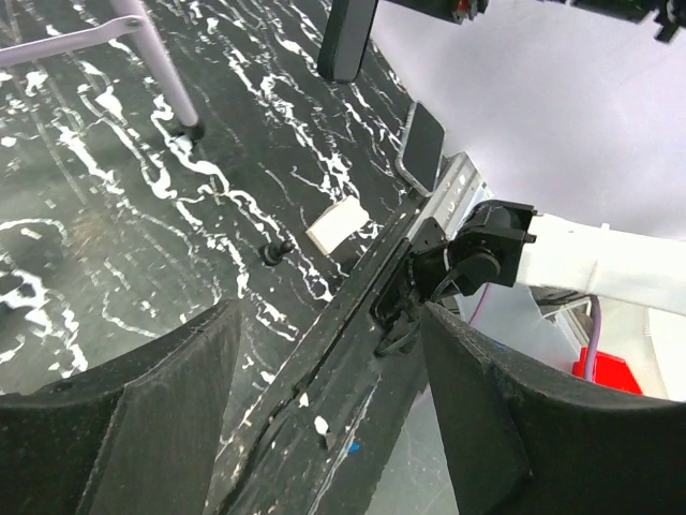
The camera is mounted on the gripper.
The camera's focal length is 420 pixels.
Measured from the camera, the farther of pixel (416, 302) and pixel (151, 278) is pixel (416, 302).
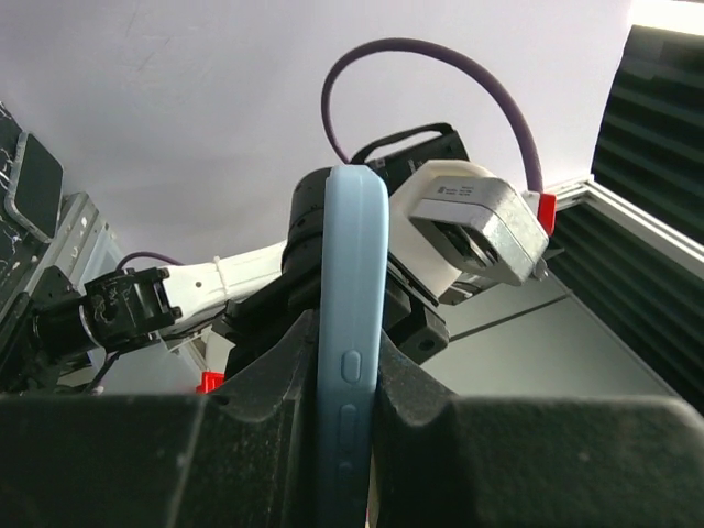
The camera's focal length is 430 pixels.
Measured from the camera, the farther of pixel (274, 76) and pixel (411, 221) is pixel (274, 76).
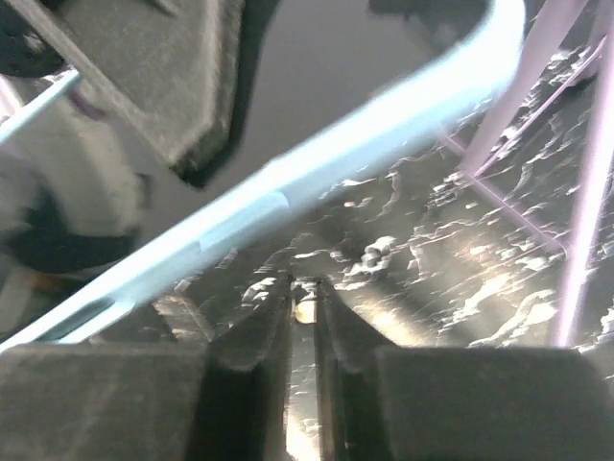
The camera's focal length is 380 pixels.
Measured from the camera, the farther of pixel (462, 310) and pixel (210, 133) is pixel (462, 310).
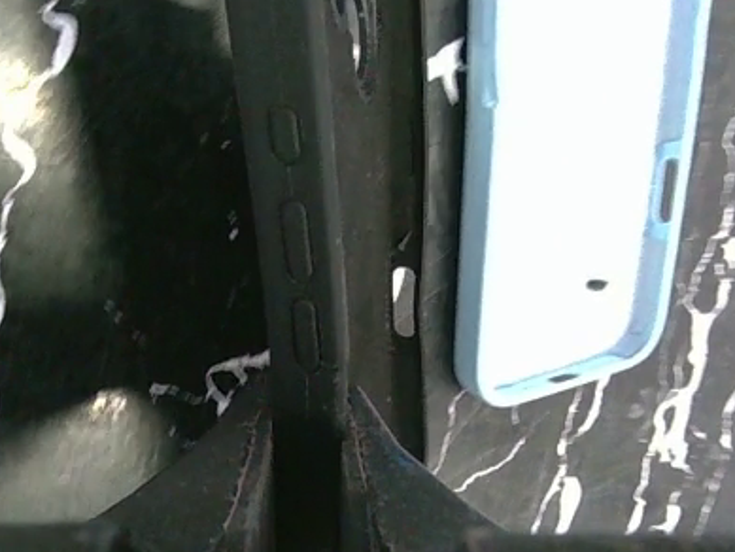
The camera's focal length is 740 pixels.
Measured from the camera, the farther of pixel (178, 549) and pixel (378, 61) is pixel (378, 61).
